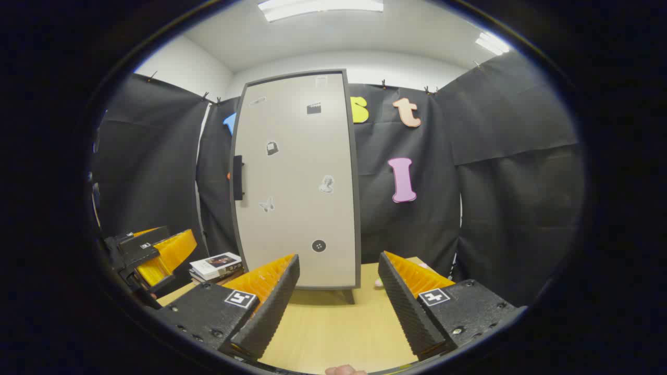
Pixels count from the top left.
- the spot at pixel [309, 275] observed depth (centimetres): 37.2
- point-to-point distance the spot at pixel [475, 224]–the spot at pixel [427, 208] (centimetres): 34.1
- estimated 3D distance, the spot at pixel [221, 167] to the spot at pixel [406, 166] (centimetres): 111.1
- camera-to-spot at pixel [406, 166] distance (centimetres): 89.2
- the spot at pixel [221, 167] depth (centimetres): 84.9
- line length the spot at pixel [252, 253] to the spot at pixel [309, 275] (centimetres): 15.8
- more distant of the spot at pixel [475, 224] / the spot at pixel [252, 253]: spot at pixel [475, 224]
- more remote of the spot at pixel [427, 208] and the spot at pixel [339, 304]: spot at pixel [427, 208]
